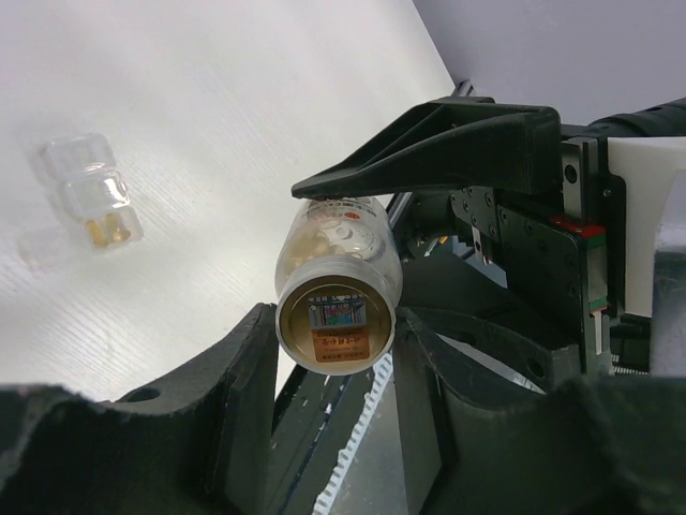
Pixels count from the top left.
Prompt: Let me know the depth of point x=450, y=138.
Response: 13.9 centimeters

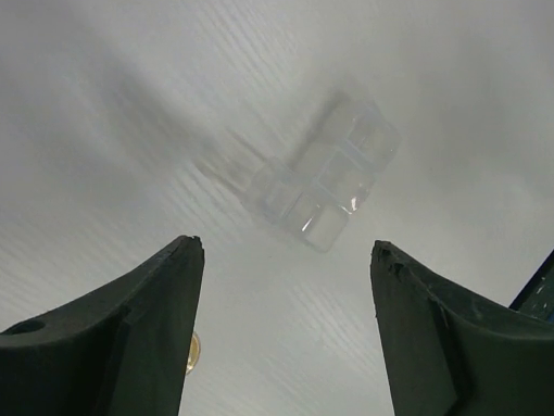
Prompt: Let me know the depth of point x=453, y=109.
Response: 29.6 centimeters

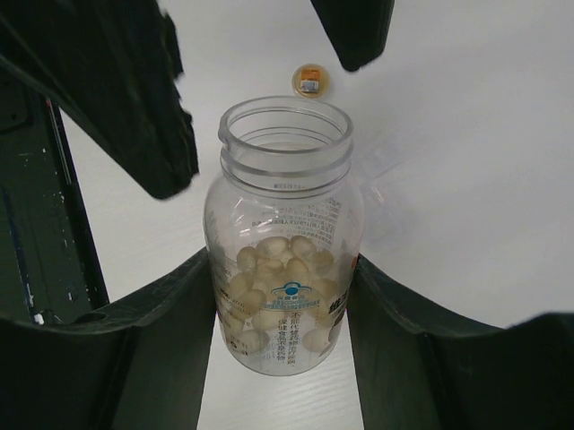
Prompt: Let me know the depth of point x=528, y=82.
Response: 35.9 centimeters

